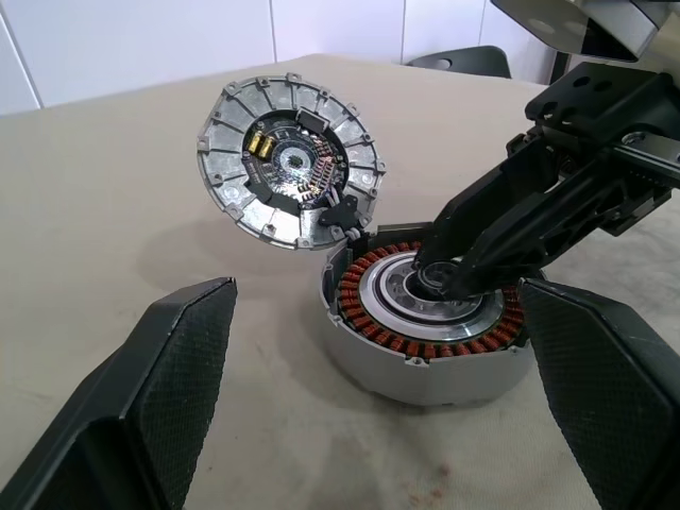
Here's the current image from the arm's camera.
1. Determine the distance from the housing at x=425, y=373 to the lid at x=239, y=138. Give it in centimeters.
Straight line: 13.1 centimeters.
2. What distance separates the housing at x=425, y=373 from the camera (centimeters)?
The camera is 14.0 centimeters from the housing at x=425, y=373.
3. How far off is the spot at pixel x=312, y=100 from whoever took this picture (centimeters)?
Its depth is about 21.1 centimeters.
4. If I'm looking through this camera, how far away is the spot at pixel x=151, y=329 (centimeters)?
The camera is 7.0 centimeters from the spot at pixel x=151, y=329.
